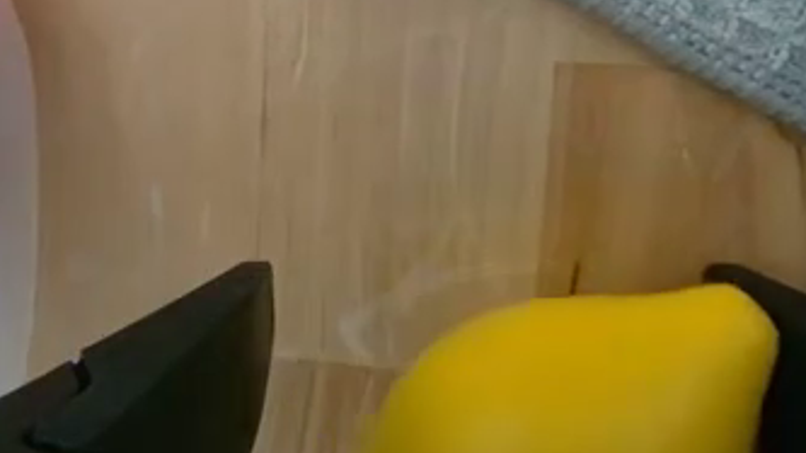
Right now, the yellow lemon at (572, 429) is 0.03 m from the gripper tips.
